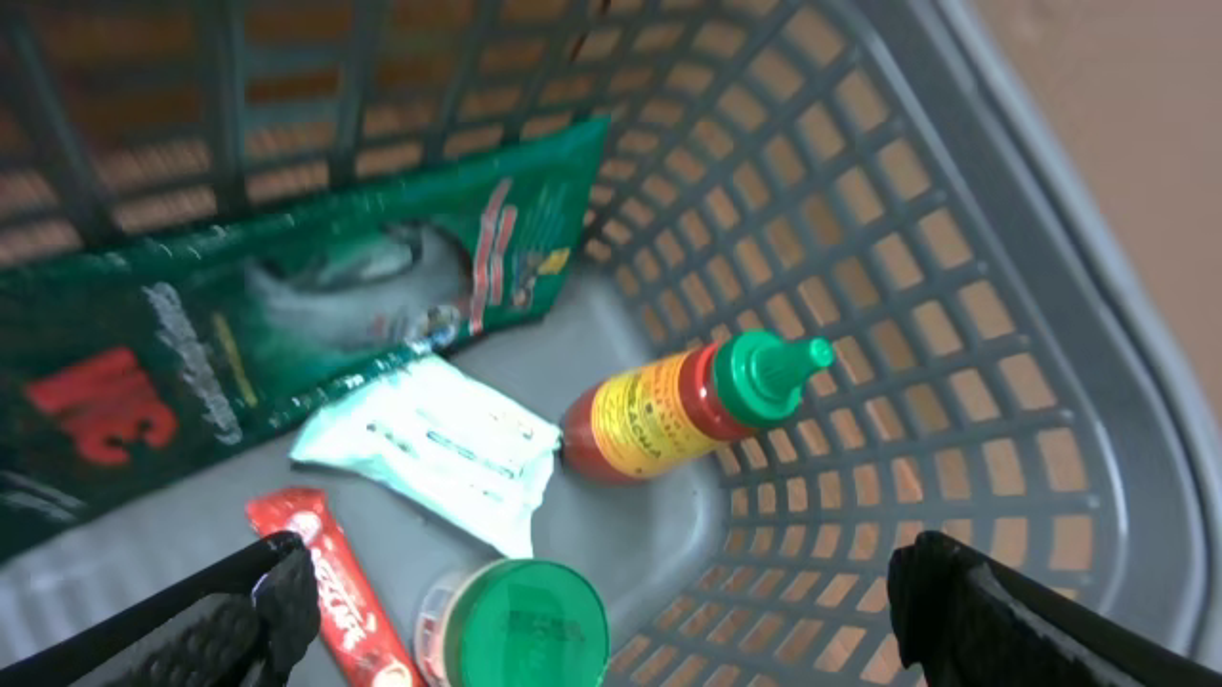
1. Is the bottle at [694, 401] narrow enough to be grasped by fingers that can open only to 2 centimetres?
no
2. The basket at [829, 201] doesn't move. Which way, right or left, does the green packet need to travel in the image to reach it?
right
3. which direction does the bottle need to be dragged to reach the green packet, right or left?
left
